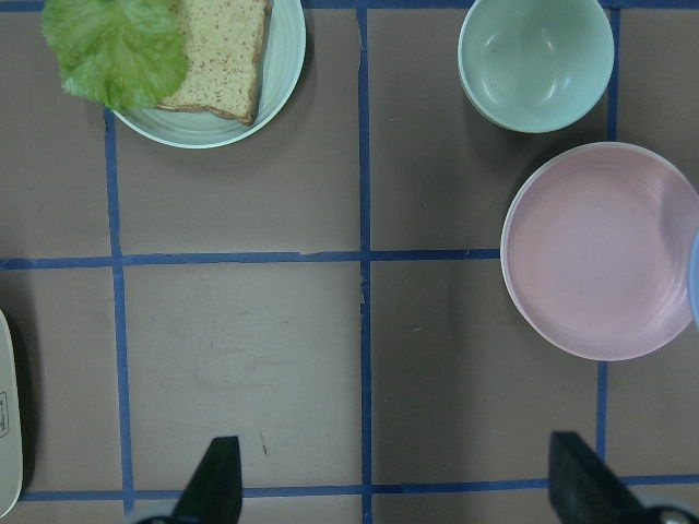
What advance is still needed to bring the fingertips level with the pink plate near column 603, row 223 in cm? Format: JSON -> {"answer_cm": 35.0}
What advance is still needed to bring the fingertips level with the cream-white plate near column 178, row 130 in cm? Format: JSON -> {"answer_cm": 33.4}
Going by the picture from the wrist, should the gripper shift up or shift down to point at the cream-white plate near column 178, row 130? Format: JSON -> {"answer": "up"}
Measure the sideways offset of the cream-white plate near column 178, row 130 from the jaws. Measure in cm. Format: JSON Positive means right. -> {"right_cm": -17.9}
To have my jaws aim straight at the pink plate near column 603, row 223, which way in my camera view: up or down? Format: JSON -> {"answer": "up"}
